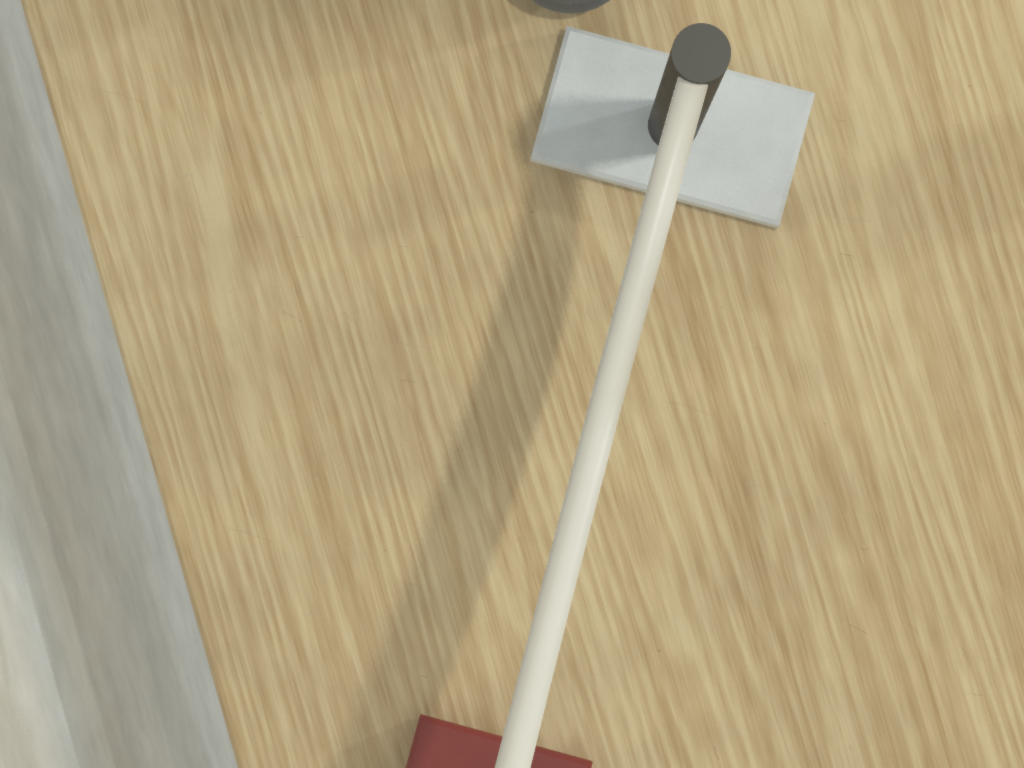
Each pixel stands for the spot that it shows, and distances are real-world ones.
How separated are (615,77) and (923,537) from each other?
0.24m

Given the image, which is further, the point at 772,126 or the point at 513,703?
the point at 772,126

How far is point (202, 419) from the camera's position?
57.44 inches

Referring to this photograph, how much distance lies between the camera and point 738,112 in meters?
1.45

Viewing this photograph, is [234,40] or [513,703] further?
[234,40]

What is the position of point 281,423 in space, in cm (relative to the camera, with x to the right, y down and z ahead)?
(-10.0, 1.7, 145.9)

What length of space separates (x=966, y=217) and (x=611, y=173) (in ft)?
0.52

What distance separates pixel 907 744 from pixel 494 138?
319mm

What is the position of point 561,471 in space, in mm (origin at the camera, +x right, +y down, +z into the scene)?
(22, 38, 1458)

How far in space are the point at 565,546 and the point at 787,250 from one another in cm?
31.7

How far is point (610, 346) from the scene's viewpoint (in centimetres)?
123.0

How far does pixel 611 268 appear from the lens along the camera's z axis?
1.46 meters

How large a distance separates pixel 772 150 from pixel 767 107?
19 mm

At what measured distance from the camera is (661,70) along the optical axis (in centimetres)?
145.1

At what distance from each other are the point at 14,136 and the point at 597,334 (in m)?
0.58

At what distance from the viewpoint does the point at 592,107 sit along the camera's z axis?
1450 mm

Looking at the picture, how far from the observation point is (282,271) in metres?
1.46

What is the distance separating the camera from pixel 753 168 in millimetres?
1449

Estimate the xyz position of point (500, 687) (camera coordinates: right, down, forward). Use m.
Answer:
(-0.005, 0.132, 1.454)

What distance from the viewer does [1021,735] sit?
1453 mm
